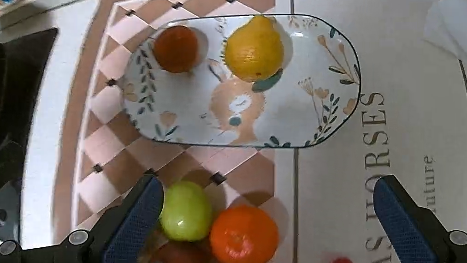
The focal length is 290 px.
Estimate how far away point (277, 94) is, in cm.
32.1
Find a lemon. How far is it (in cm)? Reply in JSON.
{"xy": [255, 51], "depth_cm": 27.8}
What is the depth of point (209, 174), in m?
0.30
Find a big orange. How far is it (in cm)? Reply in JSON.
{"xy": [245, 236], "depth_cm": 23.3}
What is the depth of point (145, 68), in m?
0.34
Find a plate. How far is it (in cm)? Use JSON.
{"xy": [298, 107], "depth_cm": 31.2}
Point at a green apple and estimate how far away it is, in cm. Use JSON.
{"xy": [186, 218], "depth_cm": 24.5}
